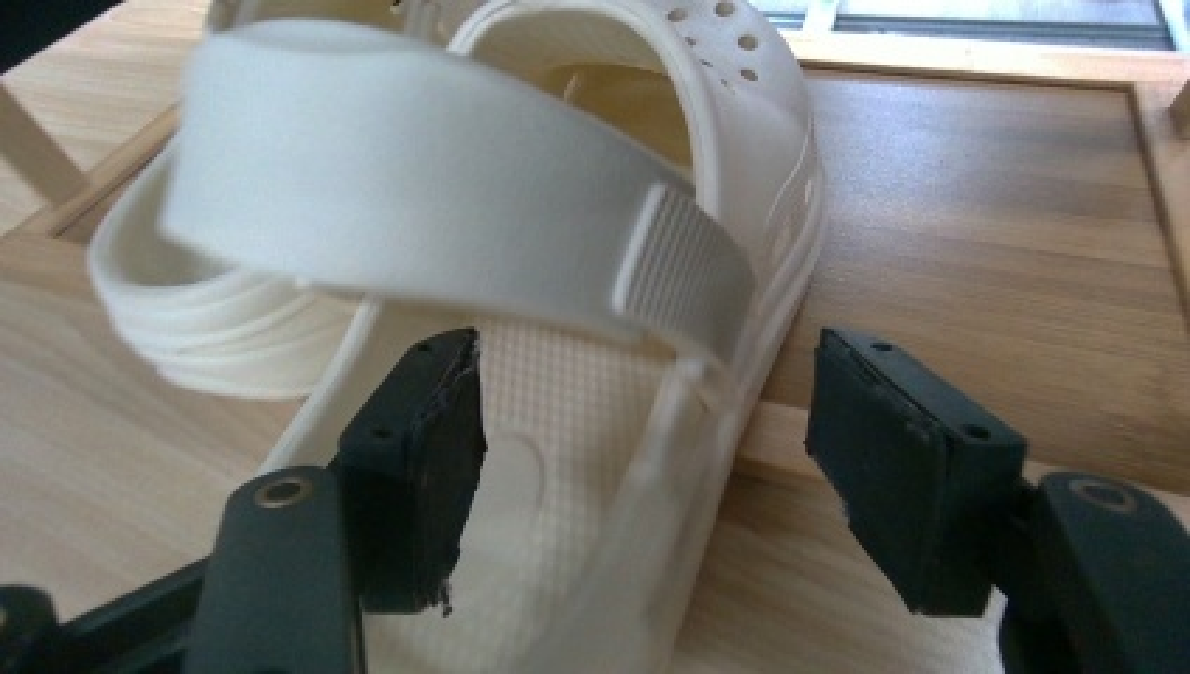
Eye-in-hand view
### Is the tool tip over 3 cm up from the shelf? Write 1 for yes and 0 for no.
1

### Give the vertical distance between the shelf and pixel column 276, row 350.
4.0 cm

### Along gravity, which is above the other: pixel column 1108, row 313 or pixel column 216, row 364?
pixel column 216, row 364

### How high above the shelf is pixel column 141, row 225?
5.7 cm

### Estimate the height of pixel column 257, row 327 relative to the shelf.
4.9 cm

